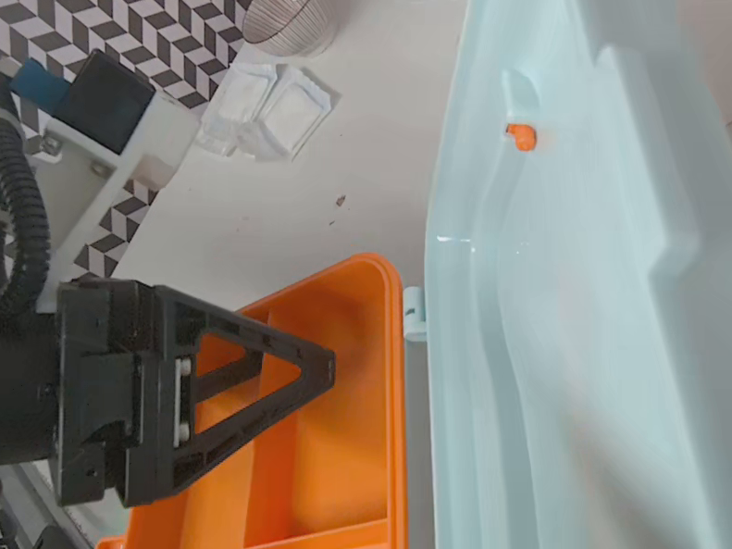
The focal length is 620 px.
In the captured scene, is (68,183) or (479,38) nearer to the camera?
(479,38)

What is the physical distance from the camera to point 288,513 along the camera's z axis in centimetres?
29.3

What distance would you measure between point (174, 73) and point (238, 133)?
179 mm

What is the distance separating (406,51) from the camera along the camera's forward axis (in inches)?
21.52

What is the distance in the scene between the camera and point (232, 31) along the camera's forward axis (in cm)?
81.1

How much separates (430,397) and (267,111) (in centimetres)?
47.4

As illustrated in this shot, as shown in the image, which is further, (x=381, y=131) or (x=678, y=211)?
(x=381, y=131)

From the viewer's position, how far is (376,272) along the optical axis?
0.882ft

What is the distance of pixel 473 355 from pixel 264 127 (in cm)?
45.7

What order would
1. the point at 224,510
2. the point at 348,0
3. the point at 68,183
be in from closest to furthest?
the point at 68,183, the point at 224,510, the point at 348,0

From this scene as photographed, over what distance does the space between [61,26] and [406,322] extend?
0.607 metres

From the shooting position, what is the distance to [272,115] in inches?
25.15

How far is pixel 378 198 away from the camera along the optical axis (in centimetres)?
48.0

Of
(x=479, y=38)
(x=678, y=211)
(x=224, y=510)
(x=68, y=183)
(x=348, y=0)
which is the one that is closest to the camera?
(x=678, y=211)

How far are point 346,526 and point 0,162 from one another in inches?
7.19

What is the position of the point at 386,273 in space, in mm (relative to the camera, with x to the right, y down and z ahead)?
(10, -1, 264)

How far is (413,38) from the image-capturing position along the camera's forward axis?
1.801 ft

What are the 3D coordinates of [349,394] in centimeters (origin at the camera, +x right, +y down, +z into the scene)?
(-0.6, 5.1, 28.3)

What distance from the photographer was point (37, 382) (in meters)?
0.218

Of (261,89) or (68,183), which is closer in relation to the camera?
(68,183)

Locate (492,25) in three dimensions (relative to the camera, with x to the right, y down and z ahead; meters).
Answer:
(0.040, -0.072, 0.188)

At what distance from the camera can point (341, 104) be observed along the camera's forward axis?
0.572m

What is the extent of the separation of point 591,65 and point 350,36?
1.858 ft
